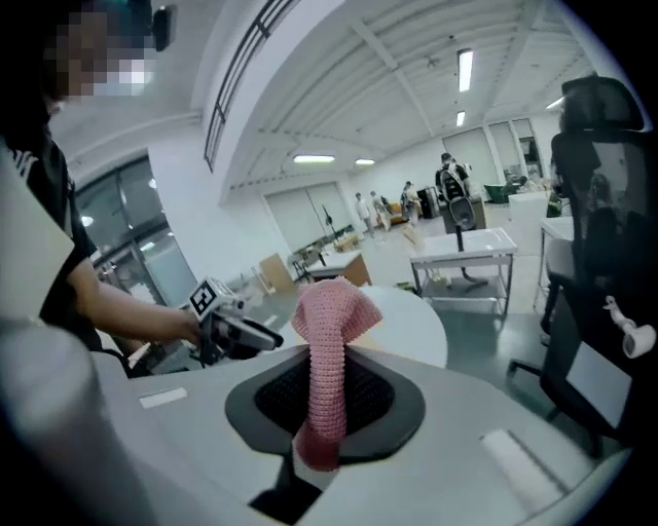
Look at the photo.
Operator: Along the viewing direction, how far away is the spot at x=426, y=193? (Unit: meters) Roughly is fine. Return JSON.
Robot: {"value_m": 4.4}
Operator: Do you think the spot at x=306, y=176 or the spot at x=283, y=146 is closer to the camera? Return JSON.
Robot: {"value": "spot at x=283, y=146"}
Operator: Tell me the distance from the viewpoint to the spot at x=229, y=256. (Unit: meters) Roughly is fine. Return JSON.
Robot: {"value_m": 3.3}
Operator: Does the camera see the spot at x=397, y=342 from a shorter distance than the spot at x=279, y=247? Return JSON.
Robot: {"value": true}
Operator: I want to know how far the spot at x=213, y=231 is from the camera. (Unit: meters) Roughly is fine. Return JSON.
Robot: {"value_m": 3.0}
